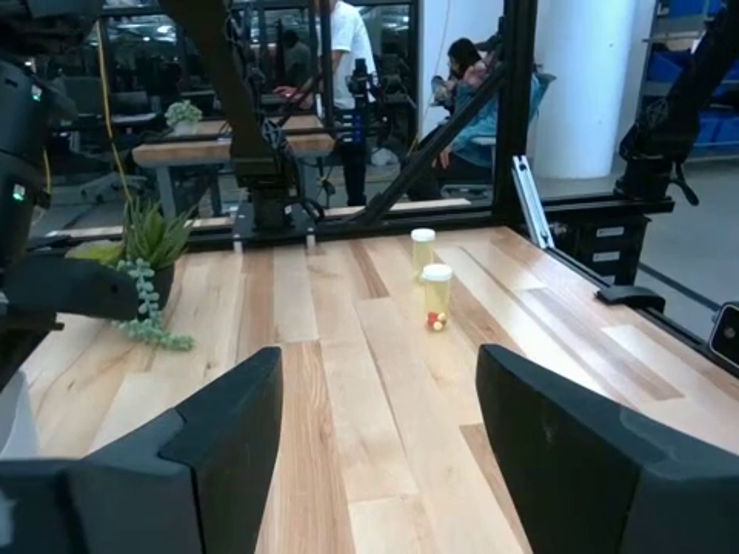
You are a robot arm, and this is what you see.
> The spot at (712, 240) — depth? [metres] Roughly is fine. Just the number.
3.2
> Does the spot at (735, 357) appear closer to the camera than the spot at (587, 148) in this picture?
Yes
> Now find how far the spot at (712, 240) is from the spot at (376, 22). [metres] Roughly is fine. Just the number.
2.6
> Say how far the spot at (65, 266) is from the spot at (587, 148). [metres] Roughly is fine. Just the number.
4.1
